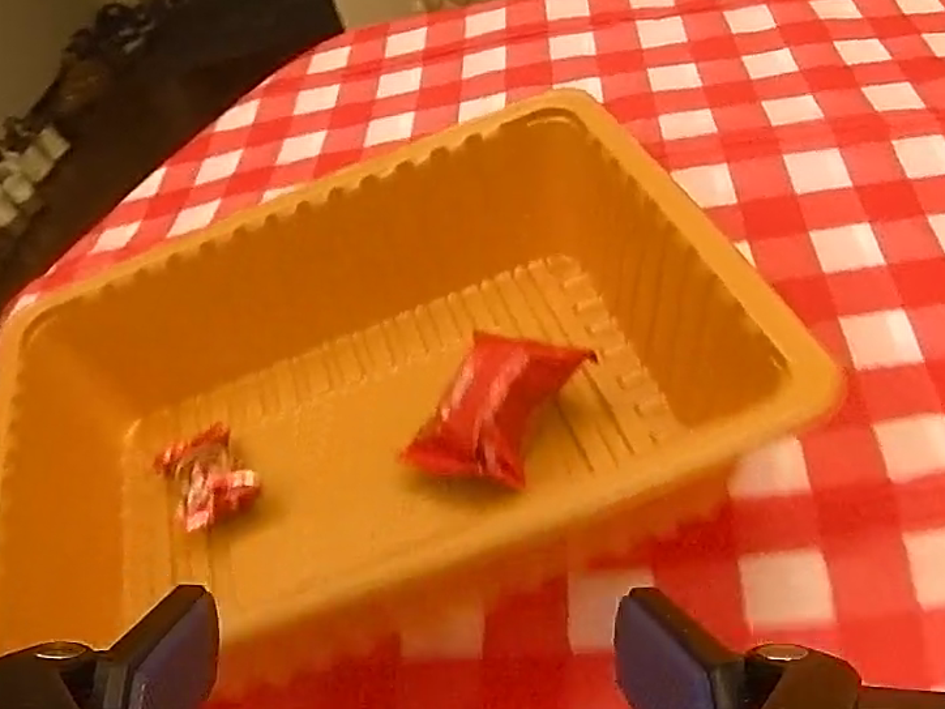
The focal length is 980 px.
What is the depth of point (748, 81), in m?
0.49
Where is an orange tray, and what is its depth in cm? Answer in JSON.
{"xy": [313, 320], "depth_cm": 42.8}
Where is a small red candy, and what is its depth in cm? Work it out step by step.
Position in the image: (501, 384)
Edges: (459, 477), (533, 341)
Span in pixels = sqrt((533 - 459)^2 + (477 - 341)^2) = 155 px
True span ≈ 5.5 cm
Distance = focal length * true span / span in pixels = 980 * 5.5 / 155 = 34.8 cm
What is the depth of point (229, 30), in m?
2.80
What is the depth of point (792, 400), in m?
0.26
